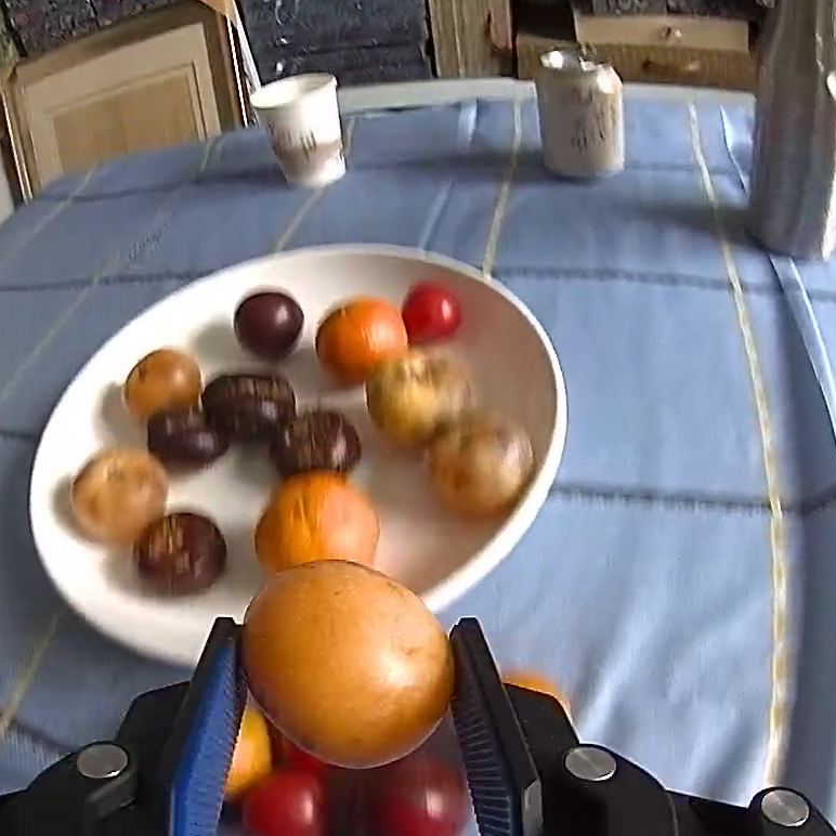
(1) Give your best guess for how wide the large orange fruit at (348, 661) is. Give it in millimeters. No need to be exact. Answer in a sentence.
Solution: The span of the large orange fruit at (348, 661) from edge to edge is 37 millimetres.
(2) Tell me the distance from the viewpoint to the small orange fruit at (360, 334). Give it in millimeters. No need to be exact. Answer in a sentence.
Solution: The z-distance from the camera to the small orange fruit at (360, 334) is 312 millimetres.
